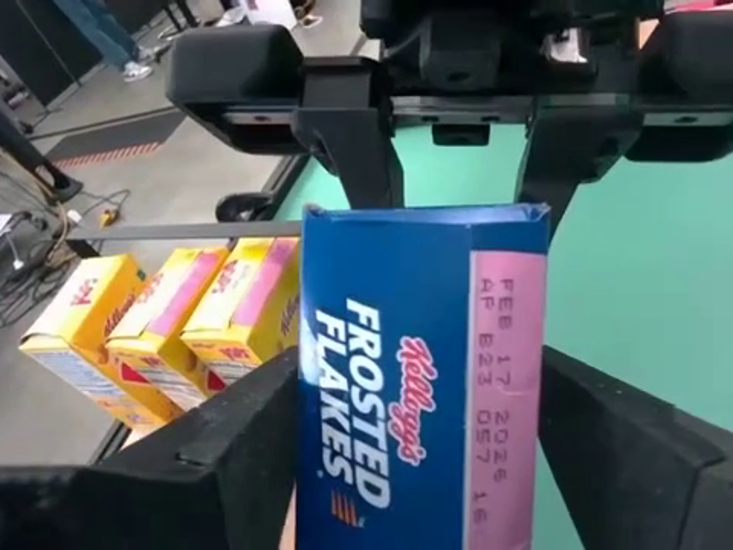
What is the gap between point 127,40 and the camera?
4784 mm

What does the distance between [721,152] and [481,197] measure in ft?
1.052

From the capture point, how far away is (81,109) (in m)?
4.519

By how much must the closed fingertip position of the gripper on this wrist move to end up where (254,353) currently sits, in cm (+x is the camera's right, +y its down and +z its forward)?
(-6.4, 1.6, 12.0)

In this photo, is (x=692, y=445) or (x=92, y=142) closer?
(x=692, y=445)

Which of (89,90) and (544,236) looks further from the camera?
(89,90)

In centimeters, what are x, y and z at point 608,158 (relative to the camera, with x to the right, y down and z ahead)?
(7.5, -3.6, 15.2)

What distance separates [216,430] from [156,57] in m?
5.443

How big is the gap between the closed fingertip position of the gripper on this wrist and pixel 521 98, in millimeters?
96

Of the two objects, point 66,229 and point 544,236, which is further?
point 66,229

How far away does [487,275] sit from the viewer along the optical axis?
0.250 ft

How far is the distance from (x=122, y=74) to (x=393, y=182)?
218.04 inches

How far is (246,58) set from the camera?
151 millimetres

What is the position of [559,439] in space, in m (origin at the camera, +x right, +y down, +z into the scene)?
(0.036, 0.030, 0.090)

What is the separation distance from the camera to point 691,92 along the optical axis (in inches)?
5.11

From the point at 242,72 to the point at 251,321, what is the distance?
114mm

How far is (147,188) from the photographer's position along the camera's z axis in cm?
291.7

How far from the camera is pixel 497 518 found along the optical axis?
0.079m

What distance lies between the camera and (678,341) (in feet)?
1.042

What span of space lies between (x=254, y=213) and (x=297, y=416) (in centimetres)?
52.0

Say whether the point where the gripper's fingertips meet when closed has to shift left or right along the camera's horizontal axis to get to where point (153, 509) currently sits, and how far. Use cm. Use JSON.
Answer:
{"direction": "left", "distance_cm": 3.2}

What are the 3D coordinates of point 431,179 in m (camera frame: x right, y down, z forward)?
(0.070, -0.102, 0.530)

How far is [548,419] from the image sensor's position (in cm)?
9.3

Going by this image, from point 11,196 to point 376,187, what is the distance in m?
3.919

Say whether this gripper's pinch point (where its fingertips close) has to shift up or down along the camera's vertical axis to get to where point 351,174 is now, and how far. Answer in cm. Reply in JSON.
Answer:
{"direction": "up", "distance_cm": 5.2}

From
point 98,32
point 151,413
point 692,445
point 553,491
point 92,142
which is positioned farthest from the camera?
point 98,32

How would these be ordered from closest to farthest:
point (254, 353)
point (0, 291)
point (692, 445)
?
point (692, 445)
point (254, 353)
point (0, 291)
